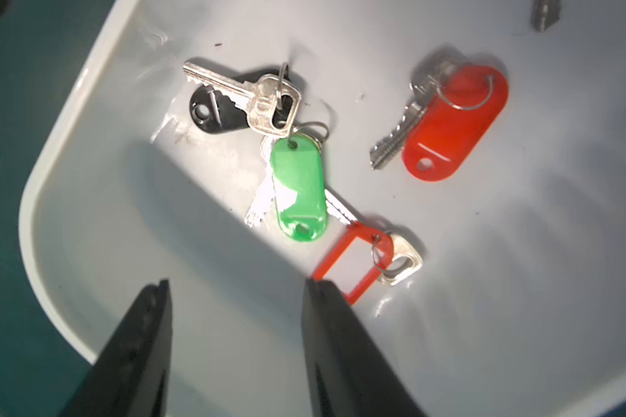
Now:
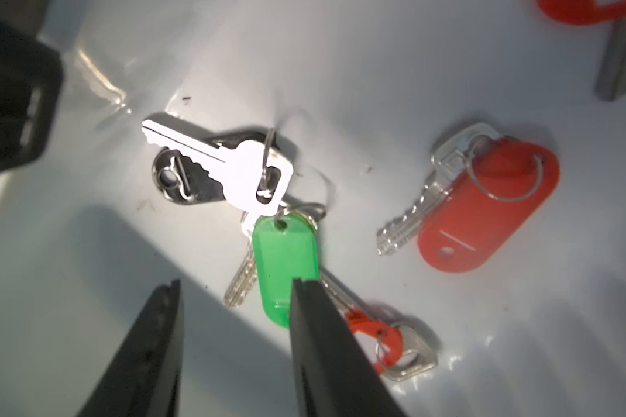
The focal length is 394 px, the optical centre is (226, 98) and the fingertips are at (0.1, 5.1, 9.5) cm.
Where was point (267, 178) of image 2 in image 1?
[281, 106]
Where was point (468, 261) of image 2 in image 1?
[443, 170]
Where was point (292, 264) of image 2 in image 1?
[302, 180]
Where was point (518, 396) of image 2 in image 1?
[488, 285]
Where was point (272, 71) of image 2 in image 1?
[285, 19]
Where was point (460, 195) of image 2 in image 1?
[433, 113]
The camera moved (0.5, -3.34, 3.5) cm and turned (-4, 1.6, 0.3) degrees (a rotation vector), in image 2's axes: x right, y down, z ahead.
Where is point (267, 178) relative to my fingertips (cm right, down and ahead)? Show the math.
Match in image 1: (281, 106)
Lens distortion: small
Corrected for the turn = (281, 106) rotated by (4, -1.6, -0.3) degrees = (270, 78)
Disparity in y = 78 - 178 = -100 px
Pixels from centre = 78 - 98 = -20 px
Depth = (focal length × move down - pixels from centre × move ahead) / disparity = (394 × (-3.34) - (-20) × 3.5) / (-100) = (-1315.96 - (-70)) / (-100) = -1245.96 / (-100) = 12.5 cm
Right of the camera = (x - centre x) × depth / focal length = (267 - 226) × 12.5 / 394 = 1.3 cm
Down from the camera = (y - centre y) × depth / focal length = (178 - 98) × 12.5 / 394 = 2.5 cm
From the fingertips = (right, down, depth) - fingertips = (1.3, 2.5, 12.5) - (0.1, 5.1, 9.5) = (1.2, -2.6, 3.0) cm
Would the fingertips close on that exact spot? no
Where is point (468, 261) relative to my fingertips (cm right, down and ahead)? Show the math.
Match in image 1: (443, 170)
Lens distortion: small
Corrected for the turn = (443, 170) rotated by (4, -1.6, -0.3) degrees = (427, 140)
Disparity in y = 140 - 261 = -121 px
Pixels from centre = 140 - 98 = 42 px
Depth = (focal length × move down - pixels from centre × move ahead) / disparity = (394 × (-3.34) - 42 × 3.5) / (-121) = (-1315.96 - 147) / (-121) = -1462.96 / (-121) = 12.1 cm
Right of the camera ≈ 7.4 cm
Down from the camera ≈ 4.7 cm
From the fingertips = (right, down, depth) - fingertips = (7.4, 4.7, 12.1) - (0.1, 5.1, 9.5) = (7.3, -0.4, 2.6) cm
Would the fingertips close on that exact spot? no
